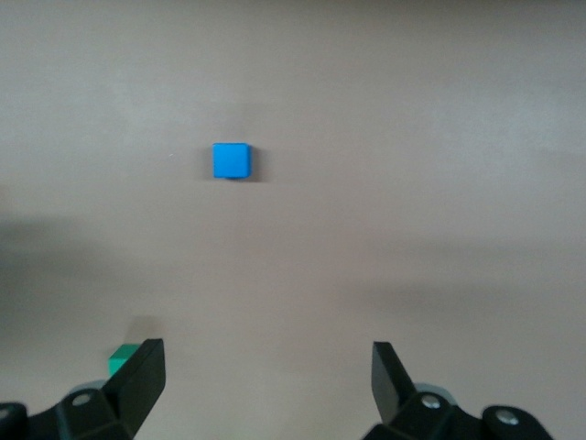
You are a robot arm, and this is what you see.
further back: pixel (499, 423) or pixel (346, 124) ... Pixel (346, 124).
